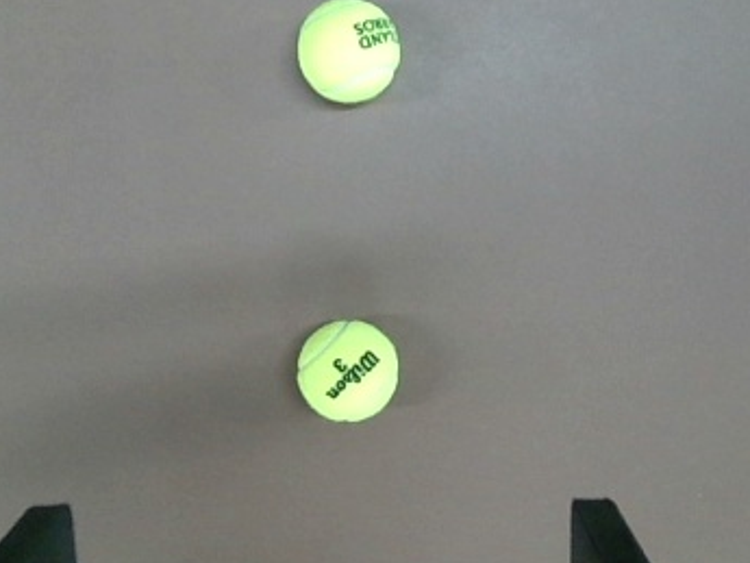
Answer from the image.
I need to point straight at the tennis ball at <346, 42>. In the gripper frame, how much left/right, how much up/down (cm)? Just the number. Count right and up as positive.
(-0.6, 12.2)
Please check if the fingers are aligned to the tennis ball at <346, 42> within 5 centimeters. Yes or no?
no
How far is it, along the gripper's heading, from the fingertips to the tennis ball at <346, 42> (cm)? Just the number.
38.5
